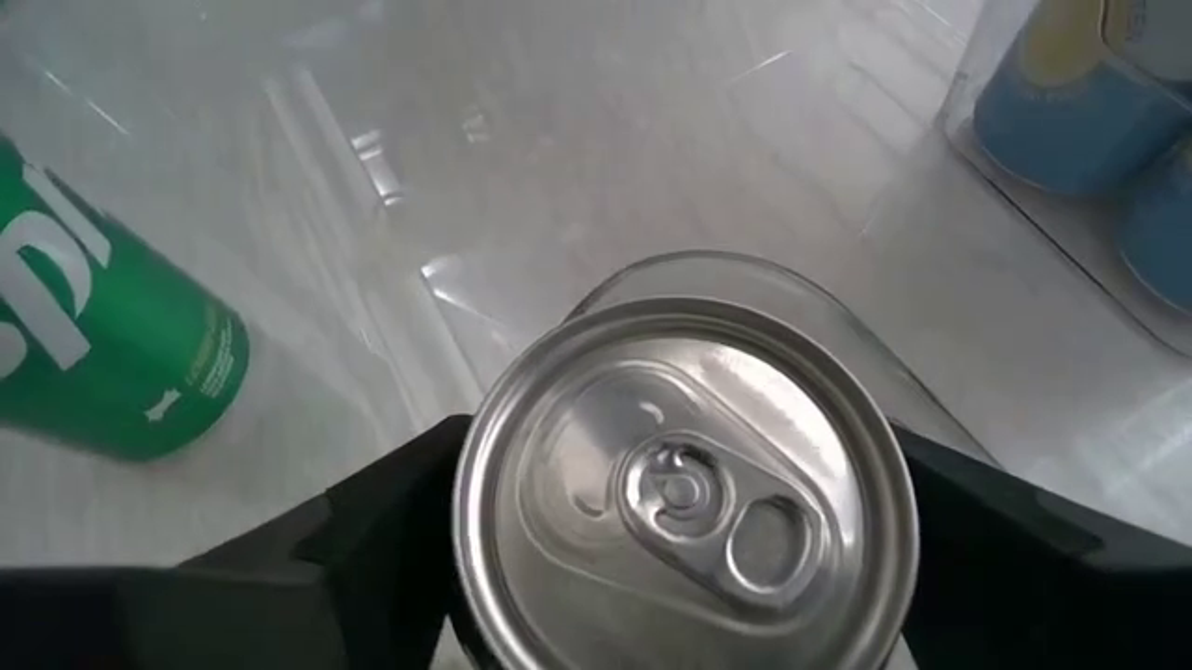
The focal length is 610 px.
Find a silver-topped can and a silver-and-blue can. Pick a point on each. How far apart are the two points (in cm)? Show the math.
Silver-topped can: at (684, 529), depth ≈ 7.8 cm
Silver-and-blue can: at (1077, 114), depth ≈ 19.6 cm
Gap across the image ≈ 17.5 cm
Depth gap = 19.6 − 7.8 = 11.8 cm
Total distance = √(gap across the image² + depth gap²) = √(17.5² + 11.8²) = 21.1 cm
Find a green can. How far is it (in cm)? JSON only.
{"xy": [121, 341], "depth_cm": 17.2}
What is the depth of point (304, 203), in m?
0.253
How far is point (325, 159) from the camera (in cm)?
26.2
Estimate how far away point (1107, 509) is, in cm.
18.9
